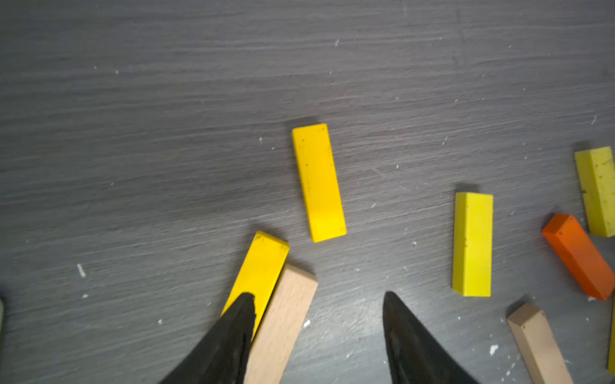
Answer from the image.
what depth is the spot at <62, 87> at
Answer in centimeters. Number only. 15.9
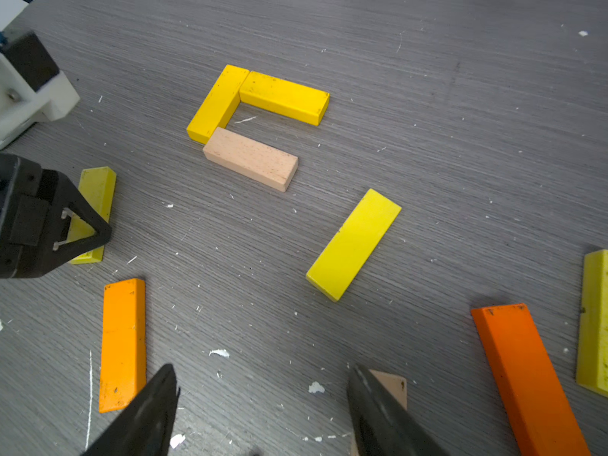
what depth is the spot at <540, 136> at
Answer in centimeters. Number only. 25.8
